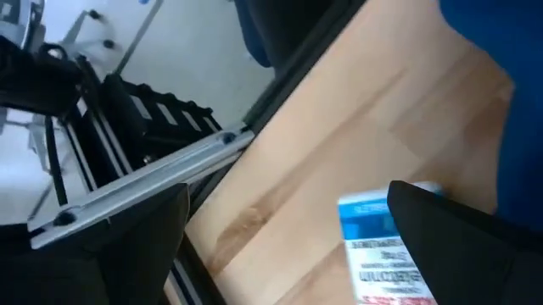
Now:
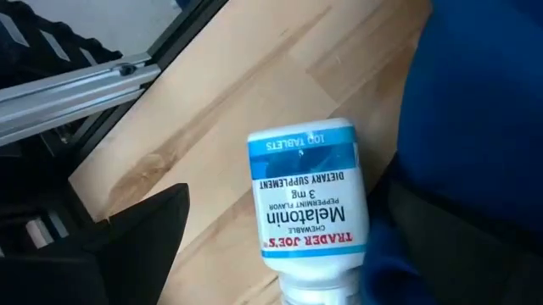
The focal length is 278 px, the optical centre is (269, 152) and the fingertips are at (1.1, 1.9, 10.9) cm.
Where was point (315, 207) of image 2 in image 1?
[406, 268]
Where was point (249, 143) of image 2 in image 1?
[339, 206]
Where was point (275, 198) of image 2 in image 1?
[366, 258]
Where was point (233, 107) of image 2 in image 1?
[320, 167]
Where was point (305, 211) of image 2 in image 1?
[397, 272]
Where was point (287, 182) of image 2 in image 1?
[377, 243]
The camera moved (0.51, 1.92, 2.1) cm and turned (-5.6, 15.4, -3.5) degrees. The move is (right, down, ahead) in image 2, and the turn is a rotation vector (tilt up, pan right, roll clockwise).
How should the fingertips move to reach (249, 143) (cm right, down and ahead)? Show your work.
In image 1: (339, 206)
Lens distortion: small
Corrected for the turn = (339, 206) rotated by (5.6, -15.4, 3.5) degrees = (260, 179)
Disparity in y = 179 - 143 = 36 px
Pixels from centre = 179 - 152 = 27 px
Depth = (focal length * move down - pixels from centre * move ahead) / disparity = (278 * 1.92 - 27 * 2.1) / 36 = (533.76 - 56.7) / 36 = 477.06 / 36 = 13.3 cm
Right of the camera = (x - centre x) * depth / focal length = (249 - 269) * 13.3 / 278 = -1.0 cm
Down from the camera = (y - centre y) * depth / focal length = (143 - 152) * 13.3 / 278 = -0.4 cm
From the fingertips = (right, down, depth) - fingertips = (-1.0, -0.4, 13.3) - (1.1, 1.9, 10.9) = (-2.1, -2.3, 2.4) cm
Would closing now pinch that exact spot? no
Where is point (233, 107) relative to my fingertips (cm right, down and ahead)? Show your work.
In image 1: (320, 167)
Lens distortion: small
Corrected for the turn = (320, 167) rotated by (5.6, -15.4, 3.5) degrees = (244, 140)
Disparity in y = 140 - 107 = 33 px
Pixels from centre = 140 - 152 = -12 px
Depth = (focal length * move down - pixels from centre * move ahead) / disparity = (278 * 1.92 - (-12) * 2.1) / 33 = (533.76 - (-25.2)) / 33 = 558.96 / 33 = 16.9 cm
Right of the camera = (x - centre x) * depth / focal length = (233 - 269) * 16.9 / 278 = -2.2 cm
Down from the camera = (y - centre y) * depth / focal length = (107 - 152) * 16.9 / 278 = -2.7 cm
From the fingertips = (right, down, depth) - fingertips = (-2.2, -2.7, 16.9) - (1.1, 1.9, 10.9) = (-3.3, -4.6, 6.0) cm
Would closing now pinch that exact spot? no
